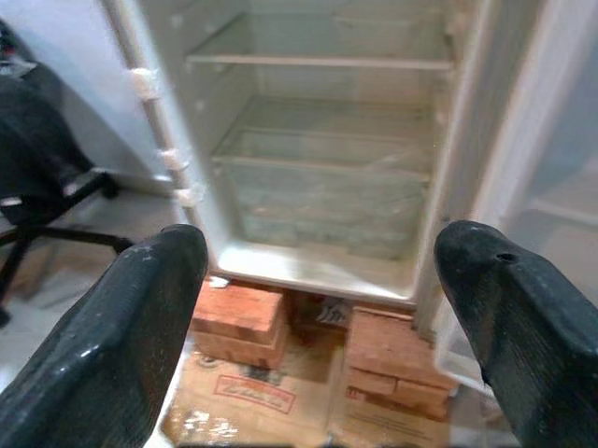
Is it the spot at [300, 270] or the spot at [27, 77] that's closer to the camera?
Answer: spot at [300, 270]
Is it the spot at [228, 176] or the spot at [533, 348] that's closer to the camera?
Answer: spot at [533, 348]
Is it the spot at [35, 316] or the spot at [281, 229] that's closer to the camera?
Answer: spot at [281, 229]
How far back from the lens is the spot at [220, 214] (millimeters)? No need to be exact.
Answer: 737
